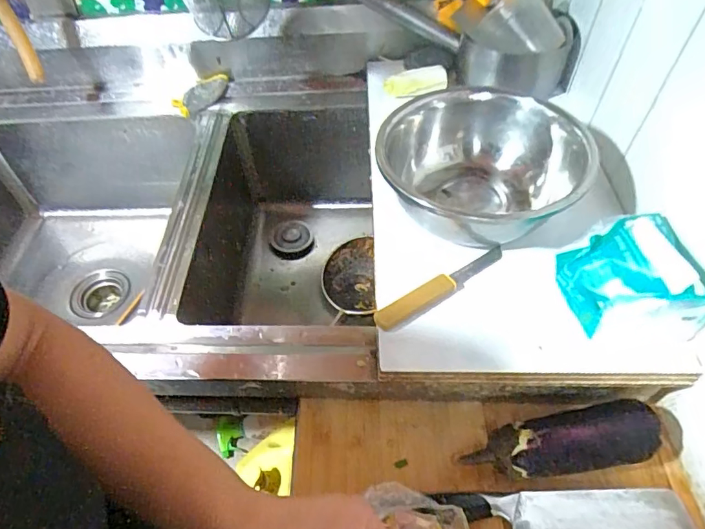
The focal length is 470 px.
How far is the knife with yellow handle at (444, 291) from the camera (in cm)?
51.8
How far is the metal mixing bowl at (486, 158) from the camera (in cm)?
57.9
